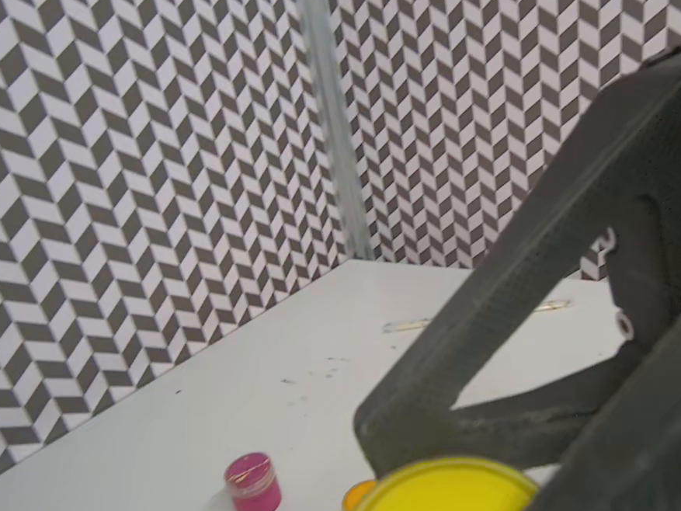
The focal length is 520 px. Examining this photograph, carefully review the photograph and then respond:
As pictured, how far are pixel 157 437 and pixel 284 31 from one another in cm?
52.5

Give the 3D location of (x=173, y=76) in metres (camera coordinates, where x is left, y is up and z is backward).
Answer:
(0.180, 0.187, -0.654)

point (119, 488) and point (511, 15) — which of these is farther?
point (511, 15)

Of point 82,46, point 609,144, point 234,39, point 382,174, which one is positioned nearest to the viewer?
point 609,144

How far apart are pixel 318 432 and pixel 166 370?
27.3cm

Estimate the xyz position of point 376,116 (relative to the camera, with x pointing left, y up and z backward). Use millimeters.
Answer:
(-63, 190, -793)

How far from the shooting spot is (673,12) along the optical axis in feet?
1.74

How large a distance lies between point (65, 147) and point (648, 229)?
0.59 meters

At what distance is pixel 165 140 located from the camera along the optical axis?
651 mm

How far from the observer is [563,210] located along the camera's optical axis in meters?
0.08

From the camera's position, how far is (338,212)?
87.4 centimetres

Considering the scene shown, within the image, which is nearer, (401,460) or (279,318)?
(401,460)

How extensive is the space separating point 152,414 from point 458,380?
0.53 m

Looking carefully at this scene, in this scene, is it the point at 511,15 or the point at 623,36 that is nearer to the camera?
the point at 623,36

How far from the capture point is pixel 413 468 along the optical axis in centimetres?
7.7

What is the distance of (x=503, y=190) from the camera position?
71.7 cm

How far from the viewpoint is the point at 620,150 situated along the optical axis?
8.0cm

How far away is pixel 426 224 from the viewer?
0.80 meters

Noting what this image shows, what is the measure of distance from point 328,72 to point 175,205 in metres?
0.30

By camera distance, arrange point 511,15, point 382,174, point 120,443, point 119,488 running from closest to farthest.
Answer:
point 119,488, point 120,443, point 511,15, point 382,174

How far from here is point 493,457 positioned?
0.09 metres

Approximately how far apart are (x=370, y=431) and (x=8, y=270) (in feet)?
1.82

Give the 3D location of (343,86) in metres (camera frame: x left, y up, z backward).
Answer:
(-0.016, 0.232, -0.808)
